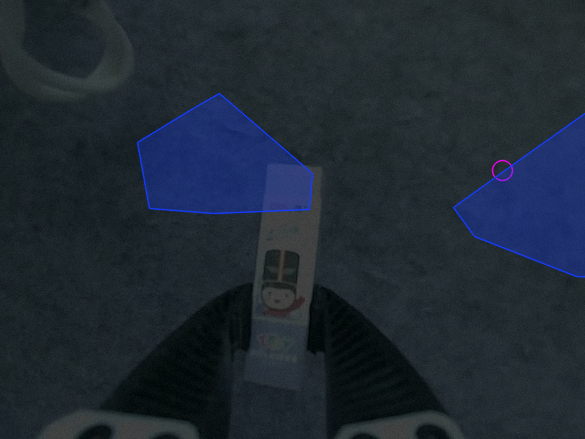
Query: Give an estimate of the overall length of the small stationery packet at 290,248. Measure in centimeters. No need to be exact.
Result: 6 cm.
